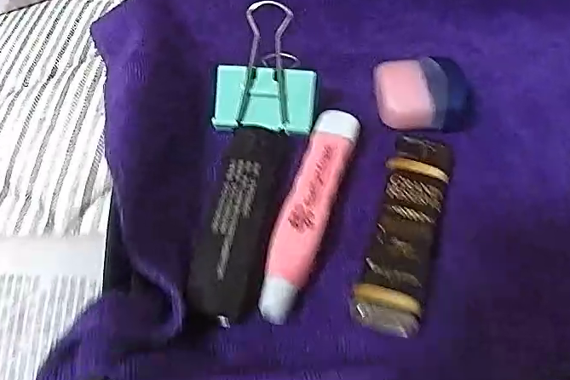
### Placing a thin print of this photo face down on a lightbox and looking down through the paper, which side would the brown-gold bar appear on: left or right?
Left

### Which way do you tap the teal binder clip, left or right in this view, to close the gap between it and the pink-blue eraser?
Right

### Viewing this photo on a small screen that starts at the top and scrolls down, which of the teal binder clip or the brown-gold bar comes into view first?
The teal binder clip

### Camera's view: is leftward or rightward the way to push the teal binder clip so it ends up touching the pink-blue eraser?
Rightward

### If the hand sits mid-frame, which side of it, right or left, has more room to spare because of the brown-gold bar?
Left

